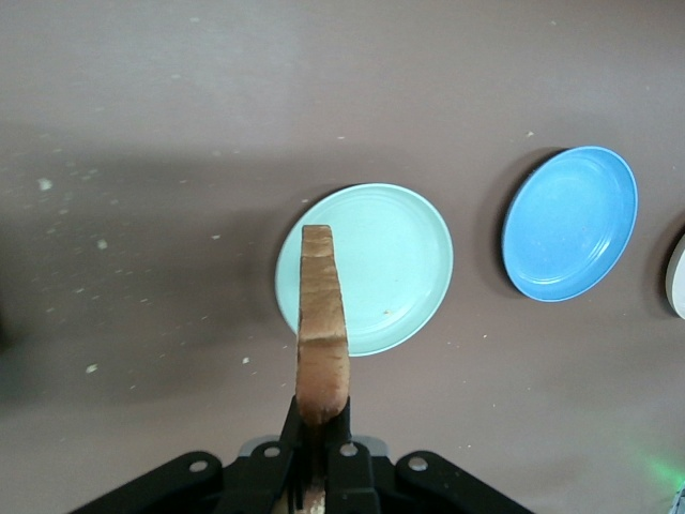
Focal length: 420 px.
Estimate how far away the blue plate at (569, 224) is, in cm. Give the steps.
Real span ≈ 19.8 cm
Opposite edges: (523, 292), (615, 153)
Span in the image = √((615 − 523)² + (292 − 153)²) = 167 px
Depth = focal length × real span ÷ span in the image = 420 × 19.8 ÷ 167 = 49.8 cm
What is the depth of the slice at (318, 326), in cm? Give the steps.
Real span ≈ 1.6 cm
Opposite edges: (299, 326), (345, 326)
Span in the image = 345 − 299 = 46 px
Depth = focal length × real span ÷ span in the image = 420 × 1.6 ÷ 46 = 14.6 cm
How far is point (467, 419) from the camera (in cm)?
60.4
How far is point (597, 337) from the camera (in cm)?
62.7
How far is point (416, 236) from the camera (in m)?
0.463
